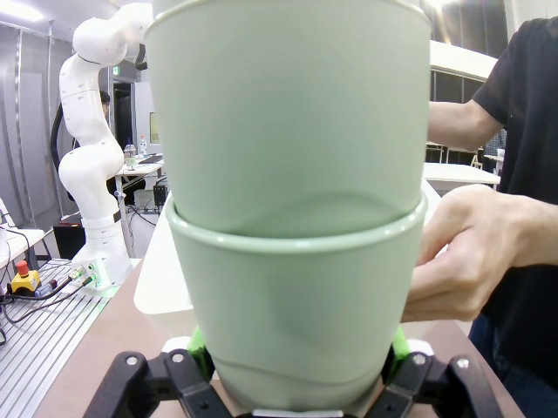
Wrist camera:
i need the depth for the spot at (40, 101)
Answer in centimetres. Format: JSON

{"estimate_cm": 308.0}

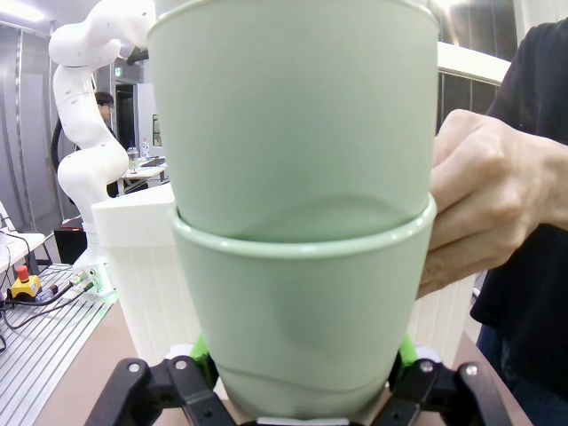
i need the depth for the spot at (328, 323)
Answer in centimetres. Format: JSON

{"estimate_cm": 7.1}

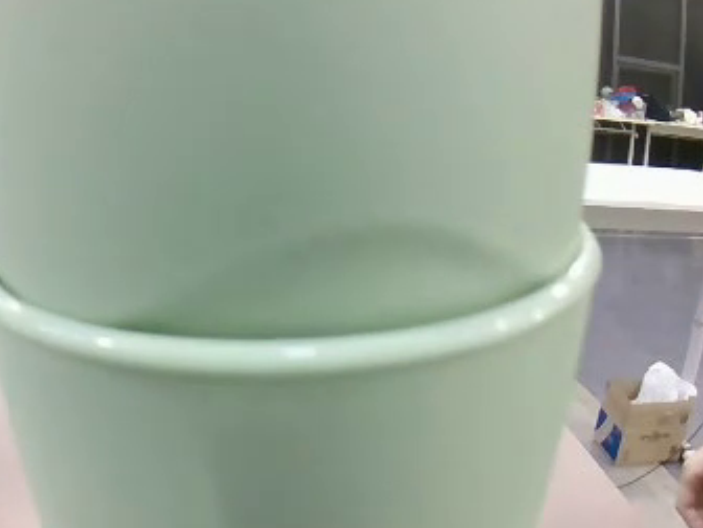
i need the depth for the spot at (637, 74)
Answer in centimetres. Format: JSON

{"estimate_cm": 601.2}

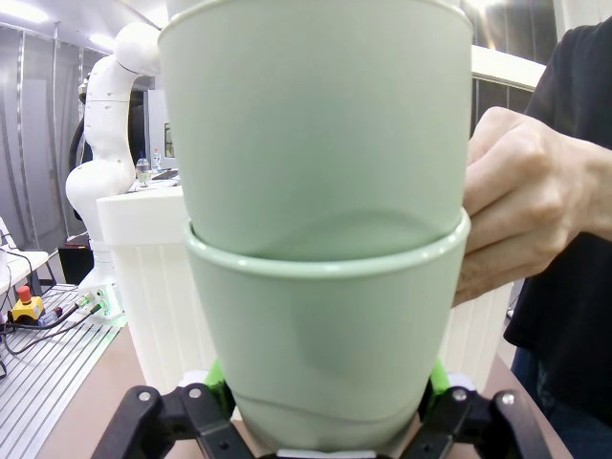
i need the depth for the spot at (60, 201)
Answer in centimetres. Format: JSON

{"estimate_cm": 365.6}

